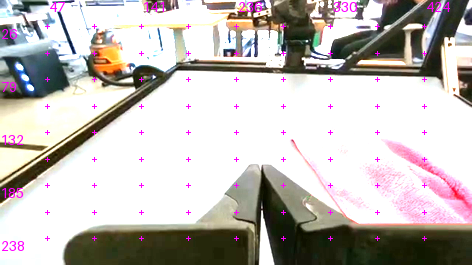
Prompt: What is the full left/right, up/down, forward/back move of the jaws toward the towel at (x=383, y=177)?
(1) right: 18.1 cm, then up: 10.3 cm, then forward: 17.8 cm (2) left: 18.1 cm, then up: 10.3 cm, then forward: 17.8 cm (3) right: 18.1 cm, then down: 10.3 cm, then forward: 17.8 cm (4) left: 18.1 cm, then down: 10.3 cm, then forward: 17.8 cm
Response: (3)

